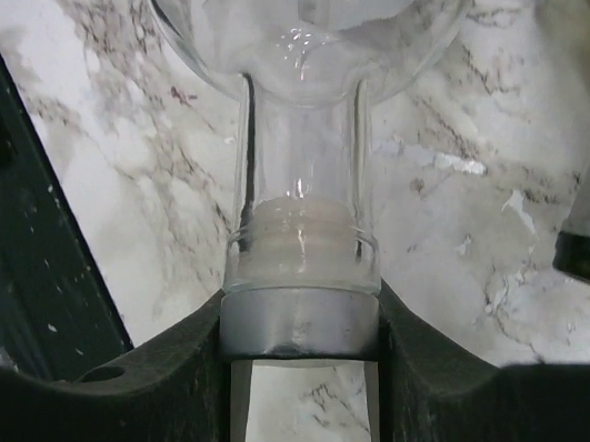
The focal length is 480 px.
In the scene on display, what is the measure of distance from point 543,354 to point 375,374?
100 mm

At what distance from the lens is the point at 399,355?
0.08 m

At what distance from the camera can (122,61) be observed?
0.780ft

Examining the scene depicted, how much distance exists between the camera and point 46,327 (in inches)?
9.44

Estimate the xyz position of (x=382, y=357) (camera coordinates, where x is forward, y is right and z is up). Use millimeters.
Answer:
(97, 18, -28)

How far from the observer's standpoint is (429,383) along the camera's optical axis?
2.47 inches

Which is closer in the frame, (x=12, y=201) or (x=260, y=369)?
(x=260, y=369)

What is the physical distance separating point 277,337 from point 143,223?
149mm

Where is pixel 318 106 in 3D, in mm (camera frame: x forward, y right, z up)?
(113, 6, 27)

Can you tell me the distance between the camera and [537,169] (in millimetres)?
181

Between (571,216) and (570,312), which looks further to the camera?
(570,312)

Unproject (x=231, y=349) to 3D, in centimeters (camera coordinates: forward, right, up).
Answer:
(10.0, -1.3, -2.6)

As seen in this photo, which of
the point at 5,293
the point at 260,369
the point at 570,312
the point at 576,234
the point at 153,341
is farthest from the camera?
the point at 5,293

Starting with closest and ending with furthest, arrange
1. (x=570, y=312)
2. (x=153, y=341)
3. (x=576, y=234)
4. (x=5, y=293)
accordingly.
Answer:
(x=153, y=341)
(x=576, y=234)
(x=570, y=312)
(x=5, y=293)

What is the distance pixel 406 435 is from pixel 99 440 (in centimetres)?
4.0

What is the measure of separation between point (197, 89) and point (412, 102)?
9.8 cm

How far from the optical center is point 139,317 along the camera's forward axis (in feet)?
0.74

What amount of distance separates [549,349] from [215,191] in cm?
15.2

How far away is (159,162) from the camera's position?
228 millimetres

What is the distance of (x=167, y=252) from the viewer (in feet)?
0.73

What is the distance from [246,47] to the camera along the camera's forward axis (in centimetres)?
11.9

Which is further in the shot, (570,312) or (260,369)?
(260,369)

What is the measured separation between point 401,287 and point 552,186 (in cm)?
7.0
